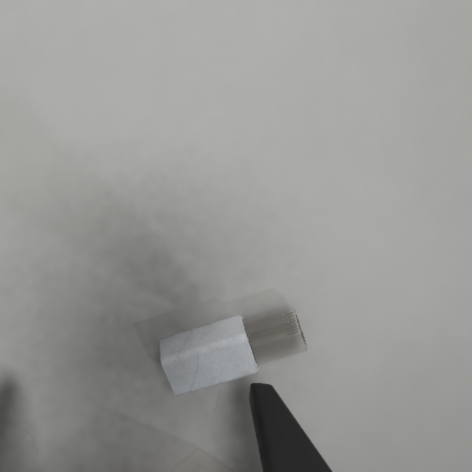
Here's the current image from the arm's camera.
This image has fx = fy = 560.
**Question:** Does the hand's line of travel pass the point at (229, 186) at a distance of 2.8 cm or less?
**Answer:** no

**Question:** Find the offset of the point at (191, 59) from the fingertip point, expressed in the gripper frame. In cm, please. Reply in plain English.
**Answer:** 1.7 cm to the right, 8.0 cm up and 2.6 cm forward in the hand's frame.

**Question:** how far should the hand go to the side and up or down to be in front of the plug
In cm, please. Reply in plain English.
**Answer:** 2.9 cm to the right and 0.3 cm up, roughly.

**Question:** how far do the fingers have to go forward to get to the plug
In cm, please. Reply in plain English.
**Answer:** The plug: 1.3 cm.

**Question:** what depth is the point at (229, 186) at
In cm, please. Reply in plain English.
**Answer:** Approximately 14.8 cm.

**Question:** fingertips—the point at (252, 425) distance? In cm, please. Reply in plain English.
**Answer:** The gap is 6.0 cm.

